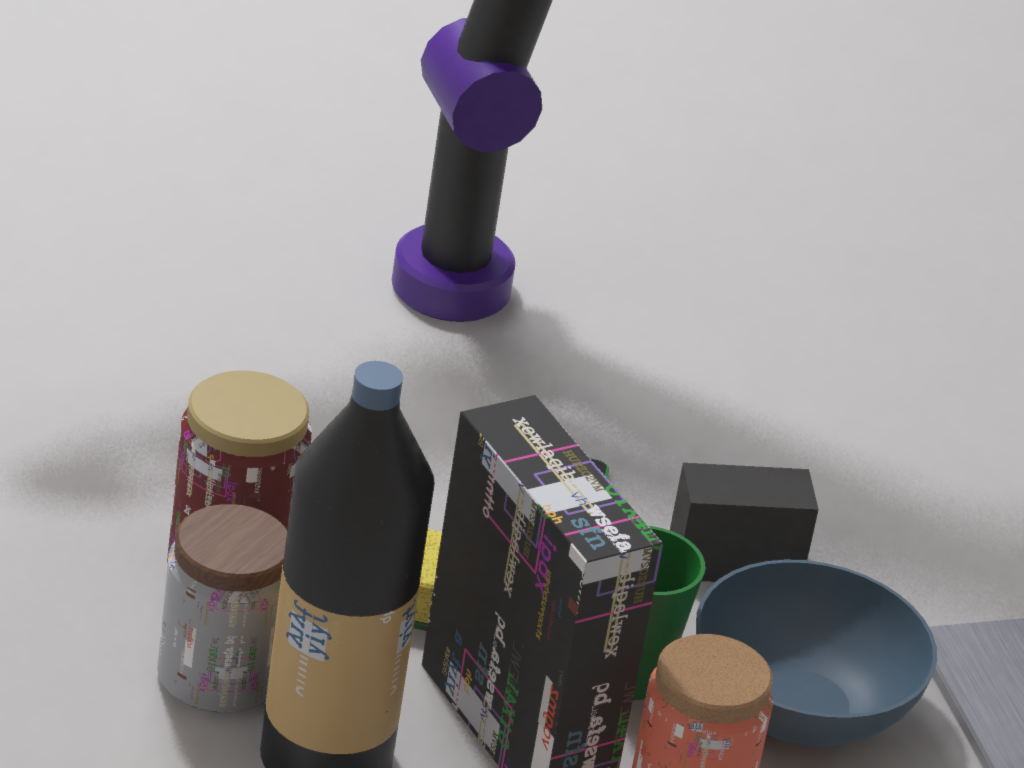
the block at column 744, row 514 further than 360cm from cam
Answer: no
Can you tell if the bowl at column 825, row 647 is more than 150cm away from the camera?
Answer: yes
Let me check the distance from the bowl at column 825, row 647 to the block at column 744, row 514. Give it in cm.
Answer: about 11cm
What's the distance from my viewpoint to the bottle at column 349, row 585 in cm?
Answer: about 246cm
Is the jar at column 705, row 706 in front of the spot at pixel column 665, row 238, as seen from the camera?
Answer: yes
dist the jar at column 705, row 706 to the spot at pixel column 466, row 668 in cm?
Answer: about 21cm
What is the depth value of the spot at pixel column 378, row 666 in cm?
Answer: about 251cm
